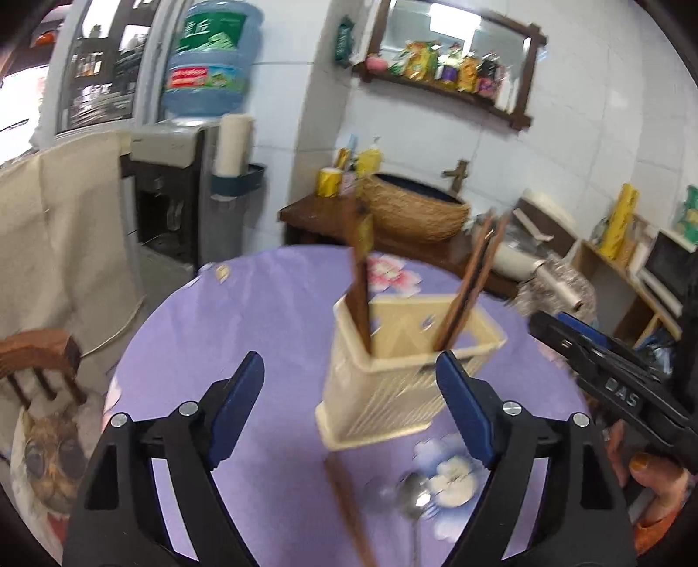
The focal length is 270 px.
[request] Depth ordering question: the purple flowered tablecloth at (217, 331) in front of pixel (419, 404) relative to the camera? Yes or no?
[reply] no
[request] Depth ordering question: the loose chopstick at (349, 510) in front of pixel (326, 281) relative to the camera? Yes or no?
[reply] yes
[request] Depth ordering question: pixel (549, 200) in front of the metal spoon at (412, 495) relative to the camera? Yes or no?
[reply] no
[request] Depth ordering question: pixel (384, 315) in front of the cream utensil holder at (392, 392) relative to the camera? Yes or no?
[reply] no
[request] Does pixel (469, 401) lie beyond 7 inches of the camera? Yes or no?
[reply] no
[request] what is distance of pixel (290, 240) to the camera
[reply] 917 millimeters
